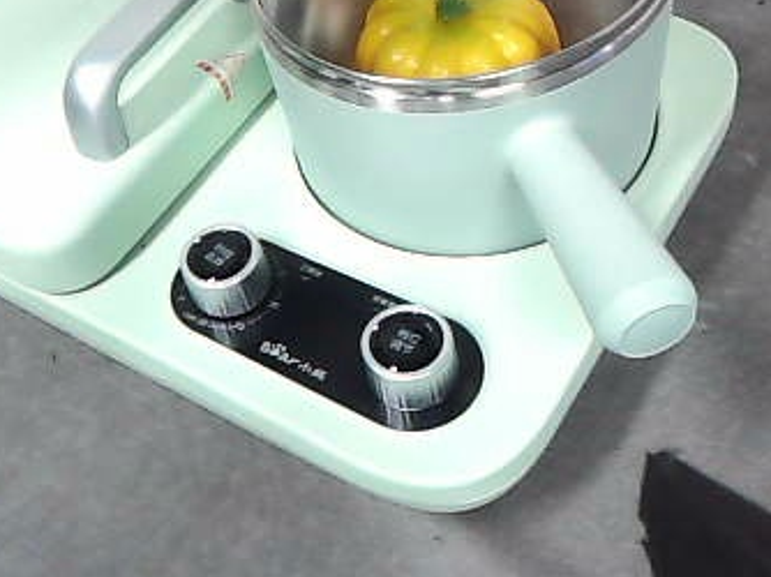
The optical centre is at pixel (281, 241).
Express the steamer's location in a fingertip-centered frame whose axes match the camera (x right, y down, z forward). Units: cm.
(5.8, -5.7, 24.2)

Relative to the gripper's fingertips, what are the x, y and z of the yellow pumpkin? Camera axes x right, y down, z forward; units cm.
(6.9, -11.6, 29.0)

